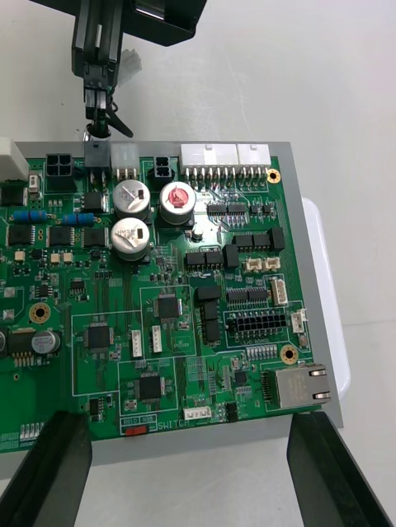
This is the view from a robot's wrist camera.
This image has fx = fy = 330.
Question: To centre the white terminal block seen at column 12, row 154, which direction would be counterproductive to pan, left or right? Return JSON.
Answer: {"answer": "right"}

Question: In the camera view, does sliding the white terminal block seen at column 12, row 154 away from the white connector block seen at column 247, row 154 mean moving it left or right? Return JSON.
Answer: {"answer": "left"}

